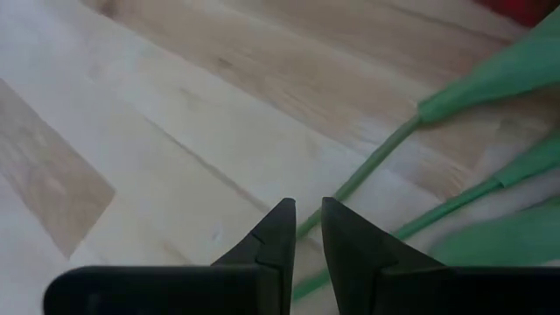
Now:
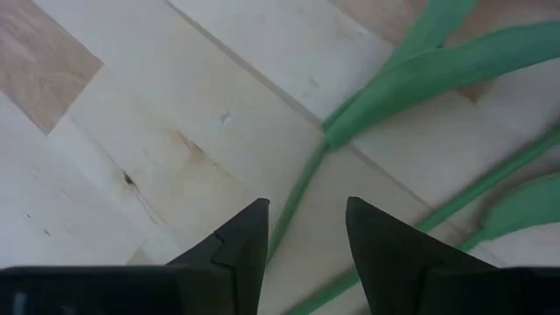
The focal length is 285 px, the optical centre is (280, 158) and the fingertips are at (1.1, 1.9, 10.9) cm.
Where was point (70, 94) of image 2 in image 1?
[90, 221]
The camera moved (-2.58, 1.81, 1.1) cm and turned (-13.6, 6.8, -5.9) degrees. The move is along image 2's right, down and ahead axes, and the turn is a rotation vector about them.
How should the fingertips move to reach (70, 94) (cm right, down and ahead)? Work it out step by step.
Same point in image 1: (90, 221)
Lens distortion: small
With the camera's turn undone = (90, 221) rotated by (13.6, -6.8, 5.9) degrees = (38, 132)
Parallax in y = 132 - 94 = 38 px
Pixels from centre = 132 - 158 = -26 px
Depth = (focal length · move down - pixels from centre · move ahead) / parallax = (285 · 1.81 - (-26) · 1.1) / 38 = (515.85 - (-28.6)) / 38 = 544.45 / 38 = 14.3 cm
Right of the camera ≈ -10.7 cm
Down from the camera ≈ -3.2 cm
From the fingertips = (right, down, depth) - fingertips = (-10.7, -3.2, 14.3) - (1.1, 1.9, 10.9) = (-11.8, -5.1, 3.4) cm
Would the fingertips close on that exact spot? no
